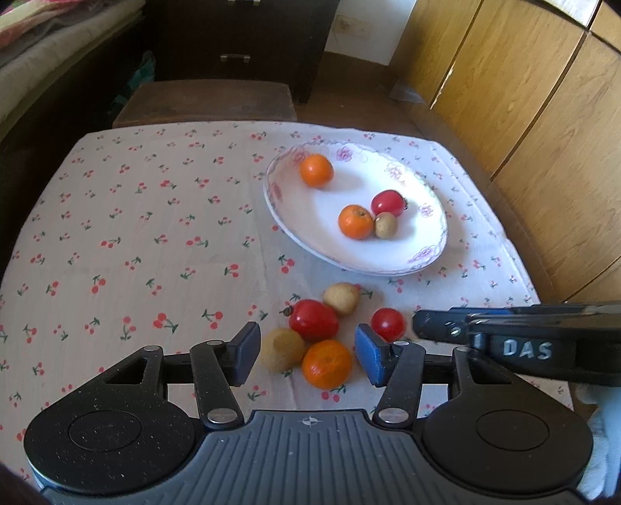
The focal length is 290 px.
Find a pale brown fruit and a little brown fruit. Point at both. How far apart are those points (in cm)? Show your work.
Pale brown fruit: pixel (342, 298), depth ~ 21.5 cm
Little brown fruit: pixel (385, 224), depth ~ 26.0 cm
Offset in the image plane ~ 7.7 cm
Depth offset = 26.0 - 21.5 = 4.5 cm
Straight-line distance = sqrt(offset in the image plane**2 + depth offset**2) = sqrt(7.7**2 + 4.5**2) = 8.9 cm
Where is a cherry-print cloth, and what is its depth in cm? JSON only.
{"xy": [155, 233], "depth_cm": 23.1}
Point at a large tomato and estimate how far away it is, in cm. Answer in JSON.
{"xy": [313, 321], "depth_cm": 19.9}
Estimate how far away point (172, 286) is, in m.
0.208
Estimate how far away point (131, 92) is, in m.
0.578
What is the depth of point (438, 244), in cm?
25.4
